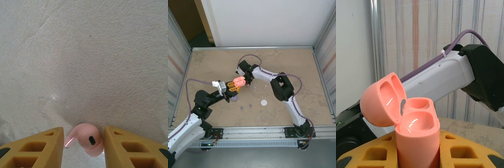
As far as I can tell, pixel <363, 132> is 20.8 cm from the camera.
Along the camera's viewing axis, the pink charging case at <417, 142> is 6.3 cm out.
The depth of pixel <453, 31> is 73.5 cm.
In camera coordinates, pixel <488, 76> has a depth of 24.3 cm.
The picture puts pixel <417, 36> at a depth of 81.6 cm.
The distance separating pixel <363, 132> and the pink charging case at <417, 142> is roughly 17.1 cm.
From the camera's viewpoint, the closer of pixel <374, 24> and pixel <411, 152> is pixel <411, 152>.
